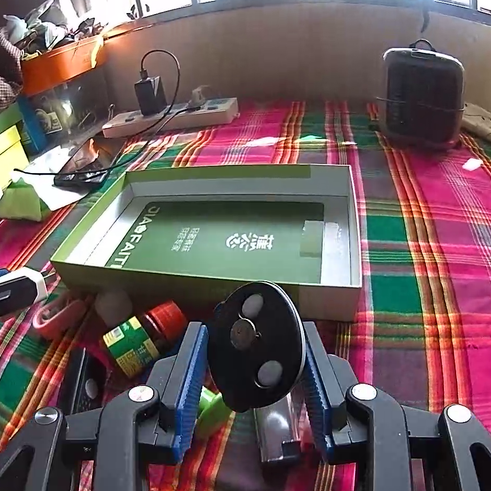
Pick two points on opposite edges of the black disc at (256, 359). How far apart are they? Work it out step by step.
Physical span ~ 4.3 cm
Opposite edges: (250, 282), (260, 407)
Span in pixels = sqrt((260 - 250)**2 + (407 - 282)**2) = 125 px
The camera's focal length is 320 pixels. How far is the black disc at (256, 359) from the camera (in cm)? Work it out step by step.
Depth = focal length * physical span / span in pixels = 320 * 4.3 / 125 = 11.0 cm
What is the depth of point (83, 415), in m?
0.068
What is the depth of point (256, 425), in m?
0.153
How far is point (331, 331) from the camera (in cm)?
19.8
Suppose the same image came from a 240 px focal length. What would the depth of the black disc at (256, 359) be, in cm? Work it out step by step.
Depth = focal length * physical span / span in pixels = 240 * 4.3 / 125 = 8.3 cm
